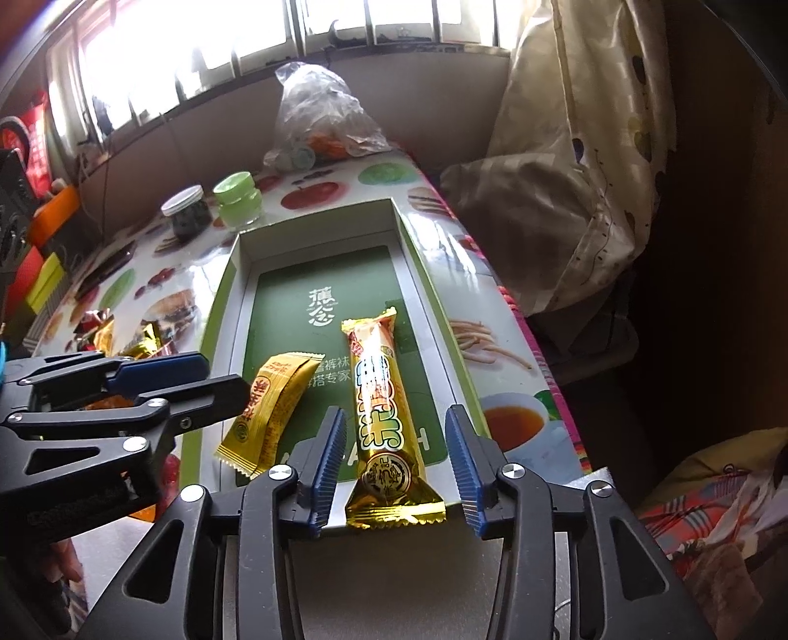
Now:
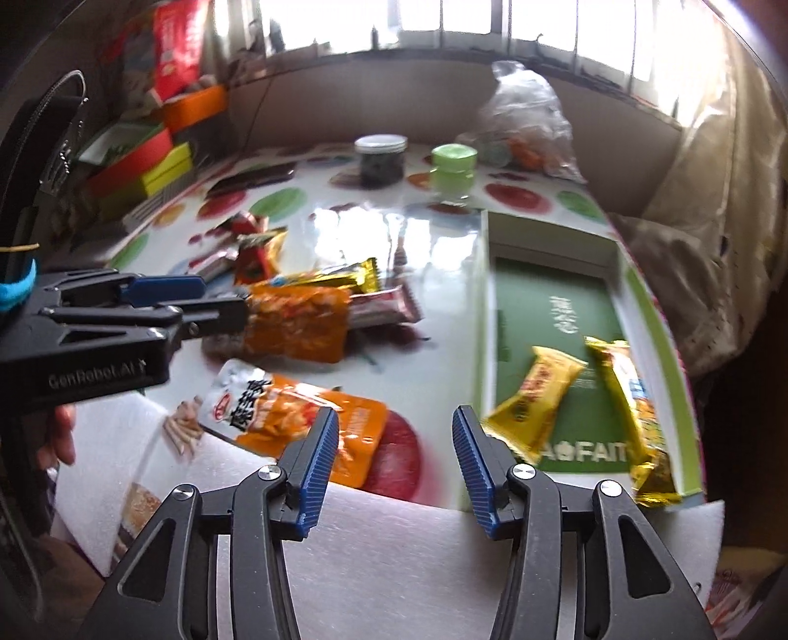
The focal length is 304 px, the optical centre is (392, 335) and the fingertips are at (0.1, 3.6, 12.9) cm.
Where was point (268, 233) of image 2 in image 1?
[101, 326]
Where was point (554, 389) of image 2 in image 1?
[268, 400]
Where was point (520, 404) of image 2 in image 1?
[240, 425]
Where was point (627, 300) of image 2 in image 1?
[407, 258]
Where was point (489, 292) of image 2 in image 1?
[233, 317]
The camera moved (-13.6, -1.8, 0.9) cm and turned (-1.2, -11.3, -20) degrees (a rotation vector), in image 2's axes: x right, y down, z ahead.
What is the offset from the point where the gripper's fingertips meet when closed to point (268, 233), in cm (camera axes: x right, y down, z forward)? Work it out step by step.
In image 1: (101, 326)
Lens distortion: too large to triangulate
Estimated depth ≈ 25.0 cm
Right of the camera ≈ -11.3 cm
Down from the camera ≈ -9.3 cm
Offset = (right, down, depth) - fingertips = (-11.3, -9.3, 25.0) - (0.1, 3.6, 12.9) = (-11.4, -12.9, 12.1) cm
Between the fingers? no
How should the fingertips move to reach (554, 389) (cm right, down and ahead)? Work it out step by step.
In image 1: (268, 400)
Lens distortion: too large to triangulate
Estimated depth ≈ 15.3 cm
Right of the camera ≈ 9.1 cm
Down from the camera ≈ 3.1 cm
Offset = (right, down, depth) - fingertips = (9.1, 3.1, 15.3) - (0.1, 3.6, 12.9) = (9.0, -0.5, 2.4) cm
Between the fingers? no
